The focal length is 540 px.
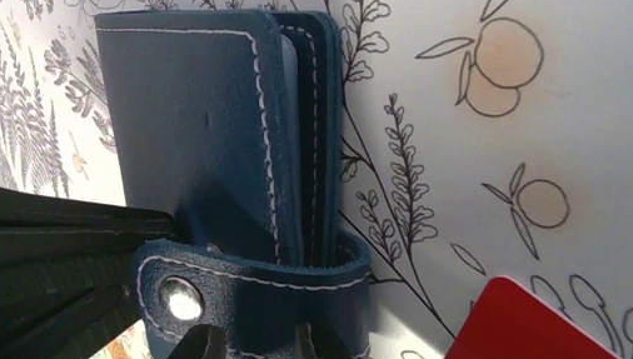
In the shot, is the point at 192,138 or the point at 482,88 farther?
the point at 192,138

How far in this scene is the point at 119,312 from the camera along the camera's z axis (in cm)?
12.0

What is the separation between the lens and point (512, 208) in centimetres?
7.8

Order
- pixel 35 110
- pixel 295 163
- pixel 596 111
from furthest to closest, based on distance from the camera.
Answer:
pixel 35 110 → pixel 295 163 → pixel 596 111

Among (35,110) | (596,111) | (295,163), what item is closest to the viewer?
(596,111)

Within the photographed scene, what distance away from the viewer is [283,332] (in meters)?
0.10

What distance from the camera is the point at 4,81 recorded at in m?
0.27

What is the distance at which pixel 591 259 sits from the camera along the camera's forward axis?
0.239ft

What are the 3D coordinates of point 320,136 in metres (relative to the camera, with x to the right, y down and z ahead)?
(0.000, -0.007, 0.094)

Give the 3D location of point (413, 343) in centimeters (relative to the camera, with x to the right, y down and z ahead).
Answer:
(1.7, 2.9, 10.0)

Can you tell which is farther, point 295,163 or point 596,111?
point 295,163

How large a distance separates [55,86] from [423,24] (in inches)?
7.03

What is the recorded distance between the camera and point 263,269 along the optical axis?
0.09 meters

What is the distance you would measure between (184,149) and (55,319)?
5.2cm

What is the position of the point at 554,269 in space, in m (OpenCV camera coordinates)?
(0.032, 0.012, 0.077)

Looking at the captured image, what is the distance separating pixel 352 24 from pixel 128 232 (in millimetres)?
66

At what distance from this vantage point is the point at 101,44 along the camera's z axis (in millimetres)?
126

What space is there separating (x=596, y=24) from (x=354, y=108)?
0.04m

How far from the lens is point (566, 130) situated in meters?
0.07

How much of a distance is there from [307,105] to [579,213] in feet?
0.14

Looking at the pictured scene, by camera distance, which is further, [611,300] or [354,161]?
[354,161]

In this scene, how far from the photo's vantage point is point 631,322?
0.07 metres
